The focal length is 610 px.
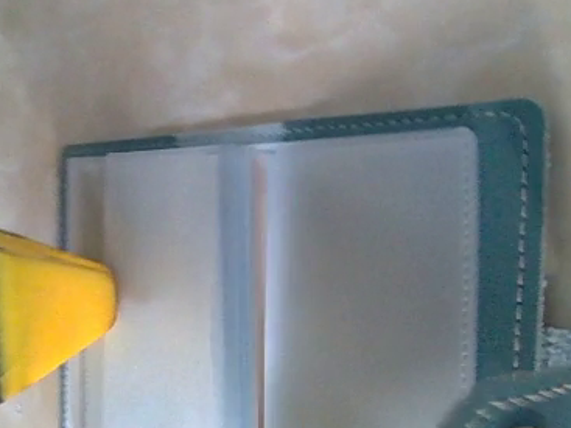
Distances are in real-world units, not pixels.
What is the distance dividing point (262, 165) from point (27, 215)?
133 mm

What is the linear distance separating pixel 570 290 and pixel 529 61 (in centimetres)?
4.2

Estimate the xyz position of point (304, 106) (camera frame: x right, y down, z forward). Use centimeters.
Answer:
(0.4, -2.6, 14.9)

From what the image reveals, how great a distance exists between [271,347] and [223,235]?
0.099 feet

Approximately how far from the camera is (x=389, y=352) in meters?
0.126

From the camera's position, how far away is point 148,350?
6.69 inches

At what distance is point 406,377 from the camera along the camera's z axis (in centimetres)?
12.3

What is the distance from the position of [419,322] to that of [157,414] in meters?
0.084

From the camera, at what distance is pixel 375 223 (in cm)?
12.8

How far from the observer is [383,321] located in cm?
12.6

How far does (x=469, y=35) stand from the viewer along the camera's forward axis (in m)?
0.123

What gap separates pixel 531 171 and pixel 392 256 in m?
0.031

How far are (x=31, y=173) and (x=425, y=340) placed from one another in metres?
0.175

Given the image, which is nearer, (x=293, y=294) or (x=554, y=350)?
(x=554, y=350)

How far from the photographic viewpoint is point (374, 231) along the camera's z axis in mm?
128

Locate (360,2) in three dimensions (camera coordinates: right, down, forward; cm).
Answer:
(1.7, -4.7, 13.9)

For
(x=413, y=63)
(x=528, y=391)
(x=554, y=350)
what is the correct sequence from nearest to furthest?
1. (x=528, y=391)
2. (x=554, y=350)
3. (x=413, y=63)

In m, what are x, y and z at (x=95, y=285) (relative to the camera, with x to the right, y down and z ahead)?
(-0.052, 0.019, 0.164)

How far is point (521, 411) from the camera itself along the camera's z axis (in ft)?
0.270

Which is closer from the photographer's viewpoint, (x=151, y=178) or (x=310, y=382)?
(x=310, y=382)

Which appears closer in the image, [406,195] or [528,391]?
[528,391]

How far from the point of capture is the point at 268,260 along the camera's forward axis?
14.5 cm

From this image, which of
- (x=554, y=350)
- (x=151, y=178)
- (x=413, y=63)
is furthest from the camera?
(x=151, y=178)
